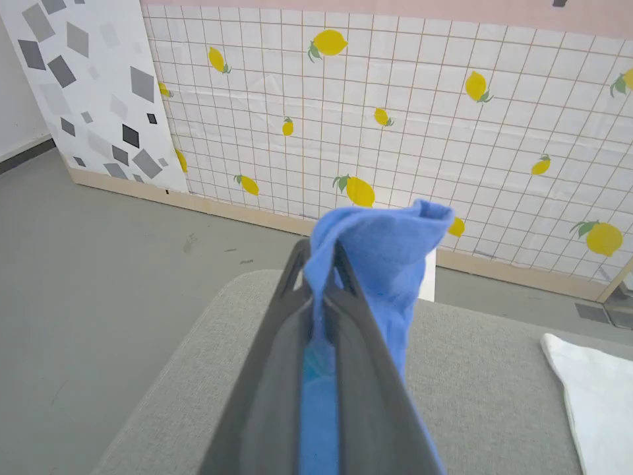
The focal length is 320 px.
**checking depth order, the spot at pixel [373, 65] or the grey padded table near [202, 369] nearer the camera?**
The grey padded table near [202, 369].

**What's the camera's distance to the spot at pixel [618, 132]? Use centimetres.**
63.4 cm.

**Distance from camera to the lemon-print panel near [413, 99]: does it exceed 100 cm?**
No.

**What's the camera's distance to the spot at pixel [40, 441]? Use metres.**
0.603 m.

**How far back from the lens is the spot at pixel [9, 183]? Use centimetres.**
130.8 cm.

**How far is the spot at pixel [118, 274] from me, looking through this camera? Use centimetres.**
93.1 cm.

